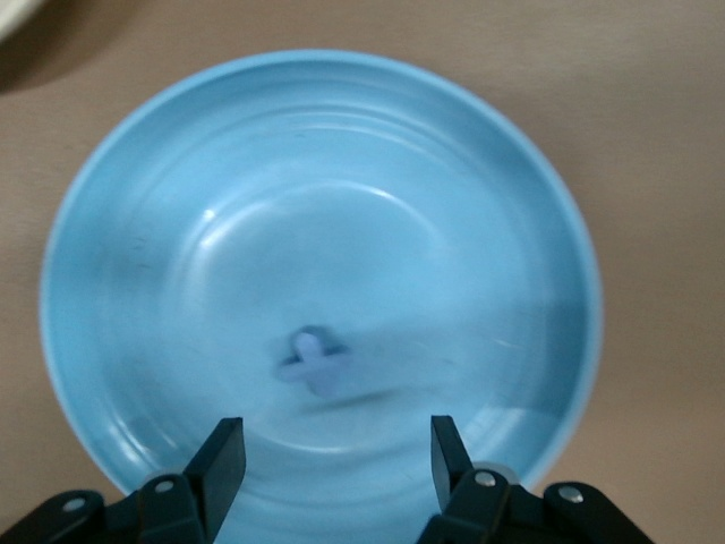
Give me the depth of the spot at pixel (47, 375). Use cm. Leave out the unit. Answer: 18.9
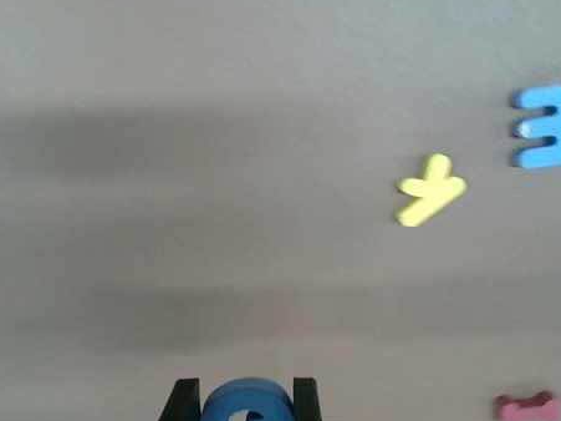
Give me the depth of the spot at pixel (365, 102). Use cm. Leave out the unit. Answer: 22.4
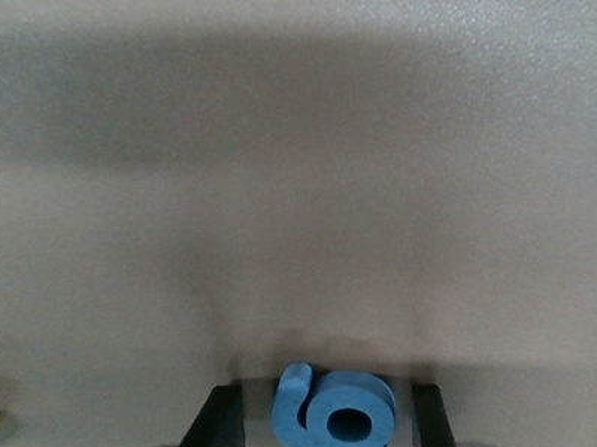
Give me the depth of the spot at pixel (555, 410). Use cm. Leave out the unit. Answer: 15.1
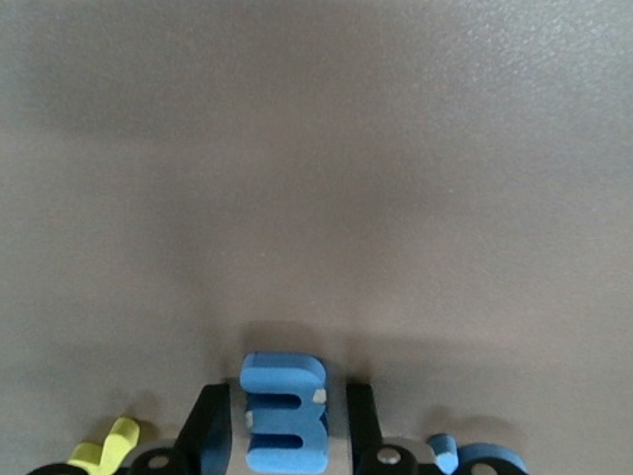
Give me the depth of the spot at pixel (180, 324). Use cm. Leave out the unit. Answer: 15.3
